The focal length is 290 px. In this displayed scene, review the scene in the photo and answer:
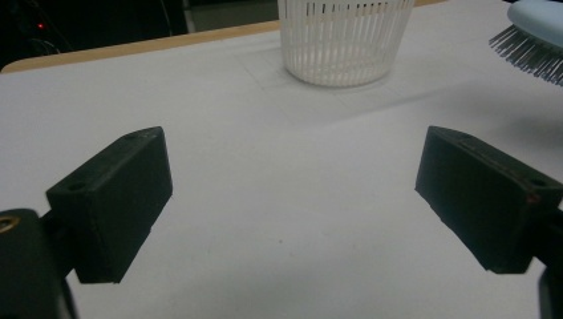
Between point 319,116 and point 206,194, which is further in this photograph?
point 319,116

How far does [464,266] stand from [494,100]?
0.210 metres

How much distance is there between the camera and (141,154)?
3.06 inches

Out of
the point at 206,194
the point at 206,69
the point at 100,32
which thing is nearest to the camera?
the point at 206,194

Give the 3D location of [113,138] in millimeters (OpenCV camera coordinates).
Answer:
(-141, -18, 241)

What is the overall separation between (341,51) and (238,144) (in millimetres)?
134

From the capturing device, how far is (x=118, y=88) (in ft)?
0.995

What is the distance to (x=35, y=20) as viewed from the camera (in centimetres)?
140.2

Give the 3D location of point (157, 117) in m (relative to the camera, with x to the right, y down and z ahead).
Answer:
(-0.114, -0.039, 0.263)

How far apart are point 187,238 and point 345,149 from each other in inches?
5.33

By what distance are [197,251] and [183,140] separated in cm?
10.7

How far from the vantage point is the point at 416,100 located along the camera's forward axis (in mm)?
288

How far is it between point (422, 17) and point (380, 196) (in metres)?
0.414

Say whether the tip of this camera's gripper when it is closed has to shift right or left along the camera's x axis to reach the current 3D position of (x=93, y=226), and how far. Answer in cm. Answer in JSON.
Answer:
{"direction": "left", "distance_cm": 4.5}

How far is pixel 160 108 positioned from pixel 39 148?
0.100 m

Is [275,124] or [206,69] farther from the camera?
[206,69]

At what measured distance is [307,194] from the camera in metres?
0.198

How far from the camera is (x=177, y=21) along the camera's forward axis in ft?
4.867

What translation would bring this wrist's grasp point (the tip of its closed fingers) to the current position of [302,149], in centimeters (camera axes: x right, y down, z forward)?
(1.1, -0.4, 12.5)

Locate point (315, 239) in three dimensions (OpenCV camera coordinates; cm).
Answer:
(2.0, 4.8, 17.2)

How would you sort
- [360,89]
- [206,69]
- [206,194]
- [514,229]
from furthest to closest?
[206,69] → [360,89] → [206,194] → [514,229]

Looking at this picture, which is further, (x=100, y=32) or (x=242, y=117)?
(x=100, y=32)

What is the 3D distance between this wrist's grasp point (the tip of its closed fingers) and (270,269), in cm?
8.3

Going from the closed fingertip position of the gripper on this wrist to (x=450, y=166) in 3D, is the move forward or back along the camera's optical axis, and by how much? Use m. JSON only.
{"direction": "back", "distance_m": 0.026}

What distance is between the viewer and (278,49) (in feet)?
1.230

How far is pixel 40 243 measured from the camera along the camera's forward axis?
2.15 inches

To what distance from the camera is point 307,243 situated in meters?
0.170
